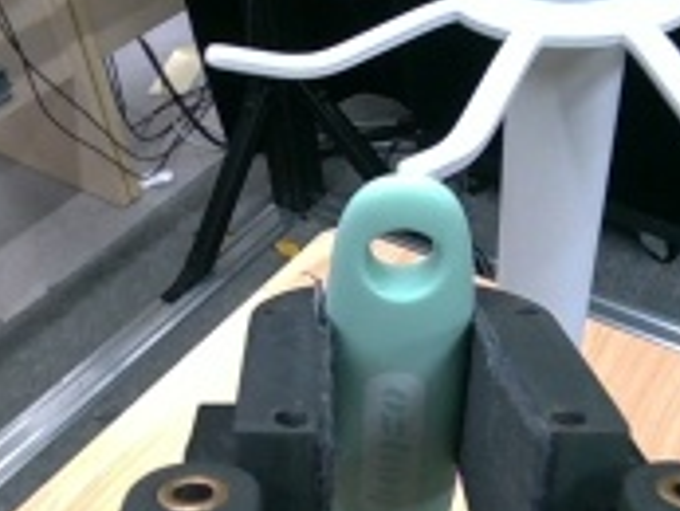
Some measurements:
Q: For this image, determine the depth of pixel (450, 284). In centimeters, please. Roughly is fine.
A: 9
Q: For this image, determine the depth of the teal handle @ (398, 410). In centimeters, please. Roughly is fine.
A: 11
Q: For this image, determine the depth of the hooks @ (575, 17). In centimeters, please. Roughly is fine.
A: 12
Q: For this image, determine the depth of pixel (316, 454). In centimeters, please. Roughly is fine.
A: 8
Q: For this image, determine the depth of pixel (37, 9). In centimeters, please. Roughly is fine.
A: 154
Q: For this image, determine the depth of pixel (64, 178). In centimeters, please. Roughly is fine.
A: 194
